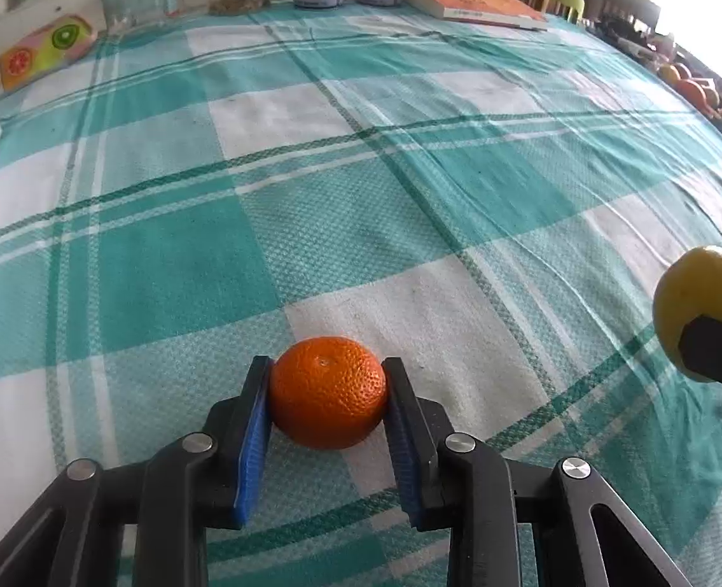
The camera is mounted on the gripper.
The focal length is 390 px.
<question>Camera distance of the point at [524, 59]?
a: 34.8 centimetres
b: 72.3 centimetres</question>
<answer>a: 34.8 centimetres</answer>
<question>Judge whether the point at [402, 102] lies more than 47 centimetres away from the camera.
a: No
b: Yes</question>
<answer>a: No</answer>
<question>From this vantage point, how far off is the point at [121, 328]?
a: 6.1 centimetres
b: 13.3 centimetres</question>
<answer>b: 13.3 centimetres</answer>
